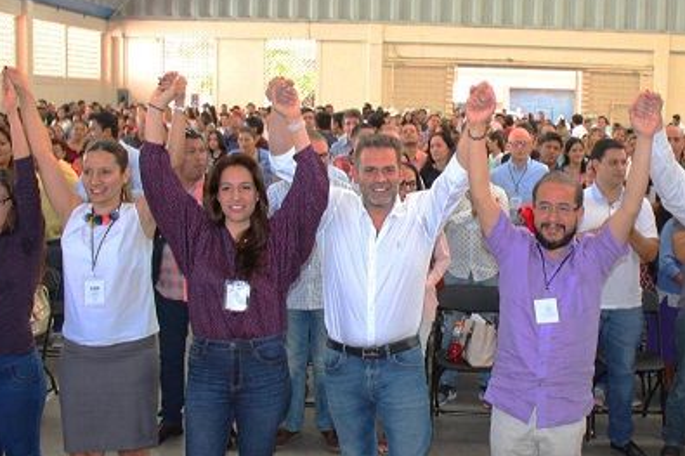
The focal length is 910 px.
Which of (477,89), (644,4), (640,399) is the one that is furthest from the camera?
(644,4)

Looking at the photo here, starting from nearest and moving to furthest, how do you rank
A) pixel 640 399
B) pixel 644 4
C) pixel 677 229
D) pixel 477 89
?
pixel 477 89
pixel 677 229
pixel 640 399
pixel 644 4

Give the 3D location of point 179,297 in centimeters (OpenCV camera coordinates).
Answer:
(-93, 39, 533)

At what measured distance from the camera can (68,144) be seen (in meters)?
9.70

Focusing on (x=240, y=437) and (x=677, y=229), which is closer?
(x=240, y=437)

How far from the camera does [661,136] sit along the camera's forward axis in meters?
3.31

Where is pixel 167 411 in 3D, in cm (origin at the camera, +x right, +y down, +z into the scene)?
(-103, 109, 558)

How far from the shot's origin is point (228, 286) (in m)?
3.36

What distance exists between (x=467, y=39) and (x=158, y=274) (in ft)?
60.9

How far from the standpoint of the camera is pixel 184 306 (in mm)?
5374

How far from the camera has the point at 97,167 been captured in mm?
3583

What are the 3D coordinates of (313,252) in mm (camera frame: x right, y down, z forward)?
(-120, 100, 3824)

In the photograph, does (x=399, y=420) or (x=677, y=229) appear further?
(x=677, y=229)

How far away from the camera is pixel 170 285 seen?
17.6 feet

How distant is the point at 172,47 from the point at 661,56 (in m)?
12.7

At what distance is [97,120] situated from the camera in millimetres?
8084

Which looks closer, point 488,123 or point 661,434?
point 488,123

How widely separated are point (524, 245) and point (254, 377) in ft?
3.70

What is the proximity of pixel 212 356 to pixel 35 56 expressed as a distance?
1812 cm

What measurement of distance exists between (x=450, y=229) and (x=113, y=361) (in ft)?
10.0

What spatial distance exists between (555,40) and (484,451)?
18730mm

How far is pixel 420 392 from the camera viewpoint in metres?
3.57

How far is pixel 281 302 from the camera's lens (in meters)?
3.47
